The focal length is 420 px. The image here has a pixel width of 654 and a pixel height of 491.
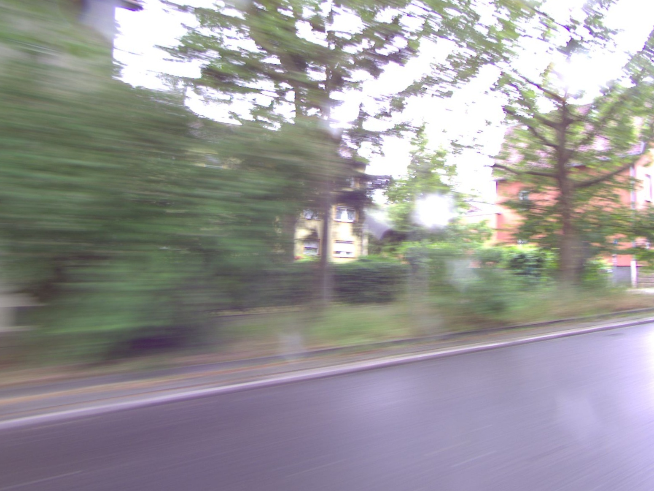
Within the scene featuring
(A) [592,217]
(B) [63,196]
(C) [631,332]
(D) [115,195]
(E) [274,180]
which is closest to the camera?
(B) [63,196]

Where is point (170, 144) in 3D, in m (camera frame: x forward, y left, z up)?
(4.41, 1.69, 1.05)

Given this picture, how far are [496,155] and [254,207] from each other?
11.4 meters

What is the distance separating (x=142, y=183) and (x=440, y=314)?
17.4 feet

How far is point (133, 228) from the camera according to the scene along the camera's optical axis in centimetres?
420

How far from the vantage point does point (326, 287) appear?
719 centimetres

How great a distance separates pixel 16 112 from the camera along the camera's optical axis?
3885mm

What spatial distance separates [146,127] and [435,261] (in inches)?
223

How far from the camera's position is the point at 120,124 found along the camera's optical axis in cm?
398

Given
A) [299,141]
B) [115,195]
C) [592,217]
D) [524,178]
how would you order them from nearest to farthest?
[115,195] < [299,141] < [524,178] < [592,217]

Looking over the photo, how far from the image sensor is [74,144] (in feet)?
13.1

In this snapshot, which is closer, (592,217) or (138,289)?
(138,289)

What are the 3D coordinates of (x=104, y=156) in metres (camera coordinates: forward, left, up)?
(3.97, 2.20, 0.84)

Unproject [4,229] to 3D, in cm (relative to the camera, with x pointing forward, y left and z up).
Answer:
(353, 288, 13)

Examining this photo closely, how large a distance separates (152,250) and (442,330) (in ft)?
16.1

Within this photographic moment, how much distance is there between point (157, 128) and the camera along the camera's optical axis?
13.8ft

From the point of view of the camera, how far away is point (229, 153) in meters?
5.39

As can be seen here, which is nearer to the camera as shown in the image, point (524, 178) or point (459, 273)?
point (459, 273)

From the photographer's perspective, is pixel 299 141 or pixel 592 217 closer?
pixel 299 141

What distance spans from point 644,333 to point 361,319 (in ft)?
18.3

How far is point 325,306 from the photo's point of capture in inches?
271

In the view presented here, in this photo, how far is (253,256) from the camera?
5173 millimetres

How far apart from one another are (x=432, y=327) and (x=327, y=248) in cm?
216
